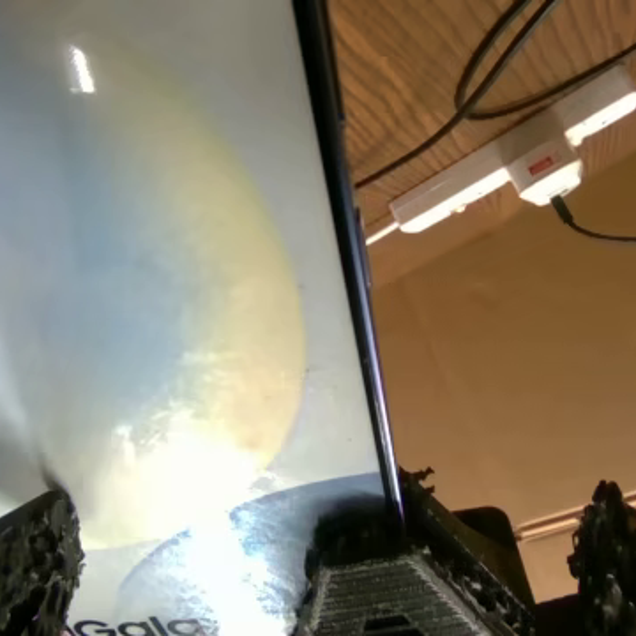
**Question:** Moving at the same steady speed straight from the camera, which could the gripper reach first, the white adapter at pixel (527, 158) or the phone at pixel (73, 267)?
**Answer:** The phone

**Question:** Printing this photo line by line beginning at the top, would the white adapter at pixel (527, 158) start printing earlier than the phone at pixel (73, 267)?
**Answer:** Yes

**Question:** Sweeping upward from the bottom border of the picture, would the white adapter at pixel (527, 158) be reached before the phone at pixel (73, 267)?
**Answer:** No

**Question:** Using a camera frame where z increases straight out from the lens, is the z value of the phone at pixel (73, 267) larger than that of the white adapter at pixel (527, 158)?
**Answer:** No

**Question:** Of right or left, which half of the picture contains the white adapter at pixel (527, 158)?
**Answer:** Right

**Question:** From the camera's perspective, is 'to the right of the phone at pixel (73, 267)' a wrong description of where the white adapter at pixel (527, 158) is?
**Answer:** No

